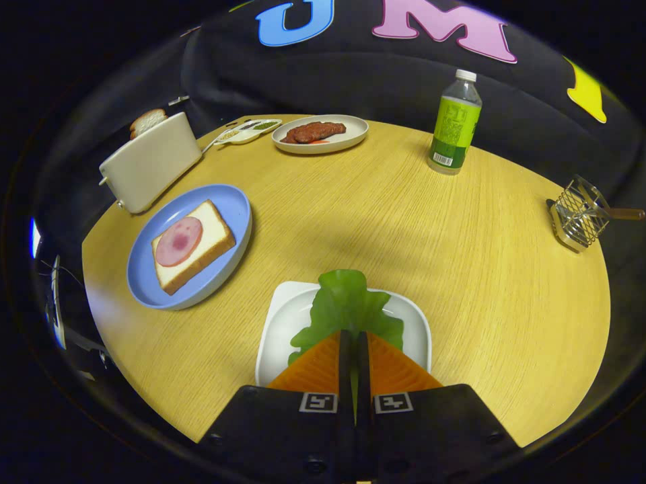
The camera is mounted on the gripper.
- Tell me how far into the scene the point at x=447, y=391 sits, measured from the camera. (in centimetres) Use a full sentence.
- The point at x=447, y=391 lies at roughly 5.5 centimetres from the camera.
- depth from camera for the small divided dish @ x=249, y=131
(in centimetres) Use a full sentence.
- From the viewpoint of this photo, the small divided dish @ x=249, y=131 is 49.0 centimetres away.
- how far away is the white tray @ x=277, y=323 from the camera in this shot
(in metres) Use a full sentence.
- The white tray @ x=277, y=323 appears at a camera distance of 0.176 metres.
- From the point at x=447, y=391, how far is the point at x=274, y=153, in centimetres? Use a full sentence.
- The point at x=447, y=391 and the point at x=274, y=153 are 47.5 centimetres apart.
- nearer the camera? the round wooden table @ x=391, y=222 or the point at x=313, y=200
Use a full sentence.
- When the round wooden table @ x=391, y=222 and the point at x=313, y=200 are compared by distance to the camera, the closer is the round wooden table @ x=391, y=222.
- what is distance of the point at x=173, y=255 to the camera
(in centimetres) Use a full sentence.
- The z-distance from the camera to the point at x=173, y=255 is 21.4 centimetres.
